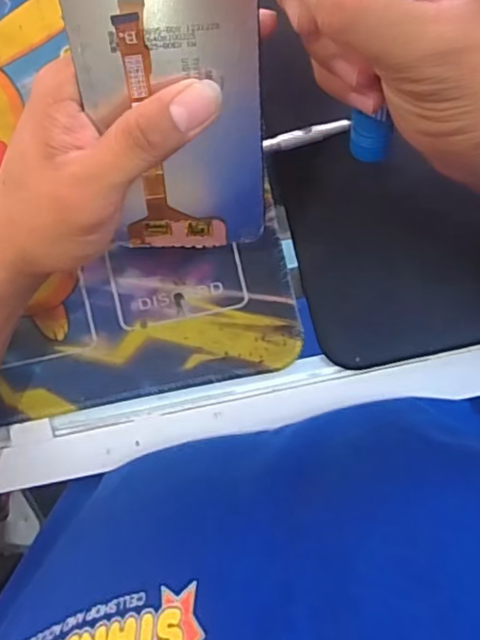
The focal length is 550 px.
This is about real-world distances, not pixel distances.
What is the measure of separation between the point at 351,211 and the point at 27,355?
8.04 inches

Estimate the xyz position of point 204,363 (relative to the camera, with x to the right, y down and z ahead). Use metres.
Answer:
(-0.022, 0.019, 0.336)

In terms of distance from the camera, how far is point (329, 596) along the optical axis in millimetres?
213

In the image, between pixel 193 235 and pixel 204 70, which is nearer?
pixel 204 70

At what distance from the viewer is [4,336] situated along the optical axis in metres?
0.28

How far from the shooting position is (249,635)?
209 millimetres

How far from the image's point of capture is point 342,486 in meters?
0.26

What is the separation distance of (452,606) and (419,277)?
0.554 feet

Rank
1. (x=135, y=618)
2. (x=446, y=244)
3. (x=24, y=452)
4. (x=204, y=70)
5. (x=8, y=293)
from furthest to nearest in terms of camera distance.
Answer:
1. (x=24, y=452)
2. (x=446, y=244)
3. (x=8, y=293)
4. (x=135, y=618)
5. (x=204, y=70)

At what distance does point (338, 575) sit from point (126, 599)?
7.6 cm

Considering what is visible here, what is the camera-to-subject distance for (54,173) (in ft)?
0.66

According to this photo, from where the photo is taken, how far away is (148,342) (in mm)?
332

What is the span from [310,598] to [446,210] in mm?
199

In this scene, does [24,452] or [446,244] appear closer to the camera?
[446,244]

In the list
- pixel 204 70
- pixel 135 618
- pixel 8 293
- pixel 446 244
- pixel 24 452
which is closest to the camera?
pixel 204 70

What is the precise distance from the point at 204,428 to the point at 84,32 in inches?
9.28

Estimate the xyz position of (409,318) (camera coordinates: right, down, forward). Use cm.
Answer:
(9.5, -0.7, 33.2)

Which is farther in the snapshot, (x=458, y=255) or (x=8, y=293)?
(x=458, y=255)

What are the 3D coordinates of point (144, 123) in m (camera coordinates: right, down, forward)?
(-0.036, -0.074, 0.191)

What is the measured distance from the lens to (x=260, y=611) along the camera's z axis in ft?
0.71

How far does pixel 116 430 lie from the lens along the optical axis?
1.145 ft

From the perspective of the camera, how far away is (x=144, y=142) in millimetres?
193

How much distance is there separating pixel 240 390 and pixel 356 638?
0.16 meters
